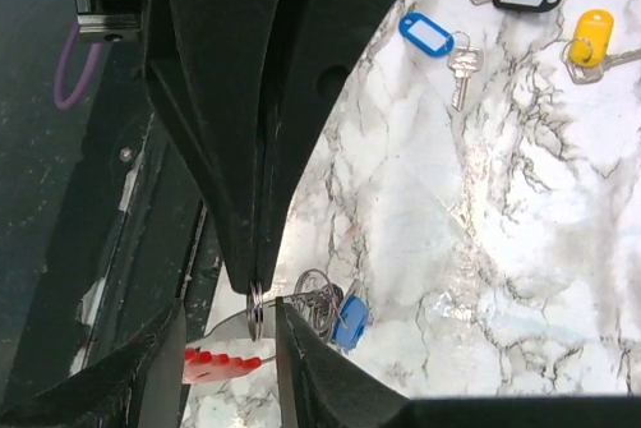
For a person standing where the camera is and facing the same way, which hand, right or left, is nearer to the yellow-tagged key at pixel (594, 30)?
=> right
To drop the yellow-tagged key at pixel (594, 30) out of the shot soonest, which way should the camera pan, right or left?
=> left
